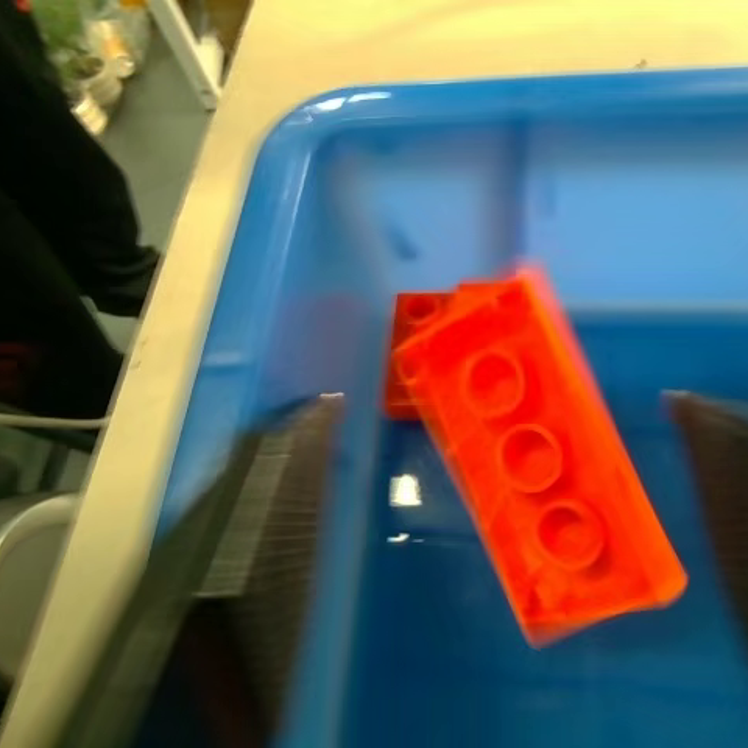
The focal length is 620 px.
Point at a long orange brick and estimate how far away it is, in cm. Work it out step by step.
Location: (541, 468)
Endpoints: (455, 292), (611, 616)
Size in the image = √((611 - 455)² + (616 - 292)²) = 360 px
True size ≈ 6.9 cm
Depth = focal length × true size / size in the image = 620 × 6.9 / 360 = 11.9 cm
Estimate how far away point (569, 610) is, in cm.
10.5
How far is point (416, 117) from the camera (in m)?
0.112
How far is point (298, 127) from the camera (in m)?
0.116
